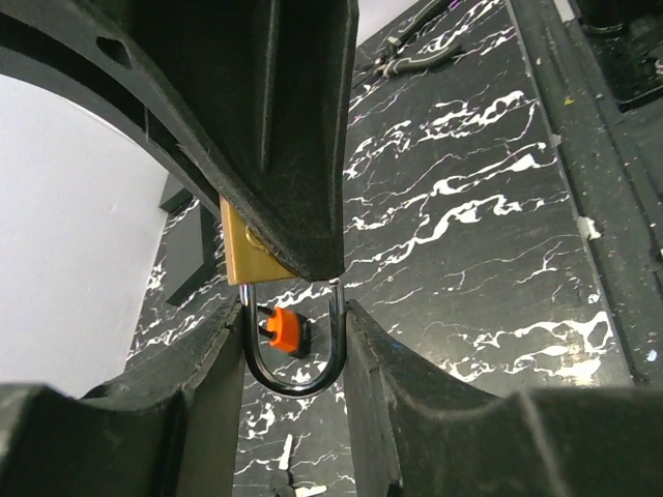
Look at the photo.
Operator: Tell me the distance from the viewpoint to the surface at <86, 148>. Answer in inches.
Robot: 32.1in.
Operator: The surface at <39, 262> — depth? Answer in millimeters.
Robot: 687mm.
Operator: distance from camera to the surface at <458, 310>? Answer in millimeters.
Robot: 369mm.
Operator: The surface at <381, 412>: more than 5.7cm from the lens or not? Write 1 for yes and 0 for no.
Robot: 1
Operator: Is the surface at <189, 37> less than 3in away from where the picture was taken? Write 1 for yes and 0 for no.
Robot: 0
